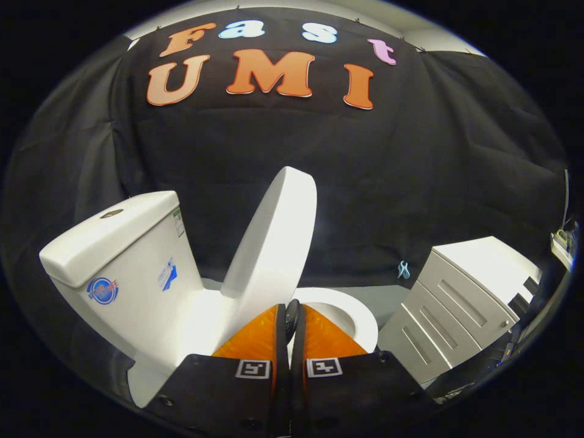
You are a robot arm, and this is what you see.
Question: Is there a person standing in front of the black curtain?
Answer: No, nobody is standing in front of the curtain.

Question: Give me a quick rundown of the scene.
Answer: A fisheye view shows a white toilet on the left and a white drawer unit on the right, in front of a black cloth backdrop. Colorful letters on the cloth spell out "Fast UMI". A gripper with orange fingers and black-and-white markers reaches in from the bottom.

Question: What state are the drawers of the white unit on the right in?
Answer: all shut

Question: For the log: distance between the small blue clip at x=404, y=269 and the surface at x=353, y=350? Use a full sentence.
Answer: The small blue clip at x=404, y=269 and the surface at x=353, y=350 sit about 147.2 cm from each other.

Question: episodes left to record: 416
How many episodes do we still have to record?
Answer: There are 416 episodes left to record.

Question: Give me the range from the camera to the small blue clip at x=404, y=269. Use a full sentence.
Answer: The camera sees the small blue clip at x=404, y=269 at a depth of 126.0 cm.

